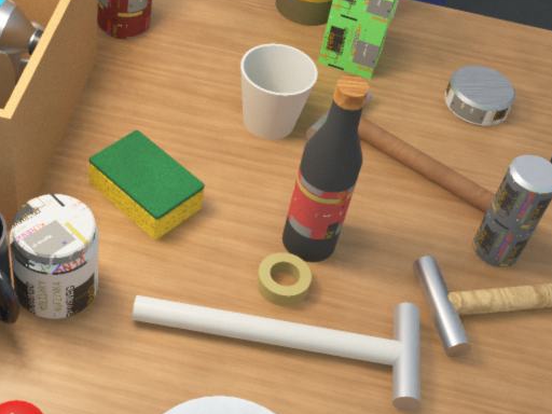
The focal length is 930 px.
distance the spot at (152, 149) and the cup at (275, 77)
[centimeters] 19.9
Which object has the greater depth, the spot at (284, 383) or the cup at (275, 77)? cup at (275, 77)
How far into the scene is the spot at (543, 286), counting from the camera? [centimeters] 101.8
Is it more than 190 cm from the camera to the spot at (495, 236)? Nope.
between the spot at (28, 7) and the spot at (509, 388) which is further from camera spot at (28, 7)
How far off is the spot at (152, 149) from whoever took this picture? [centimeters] 103.9
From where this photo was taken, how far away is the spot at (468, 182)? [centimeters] 110.2
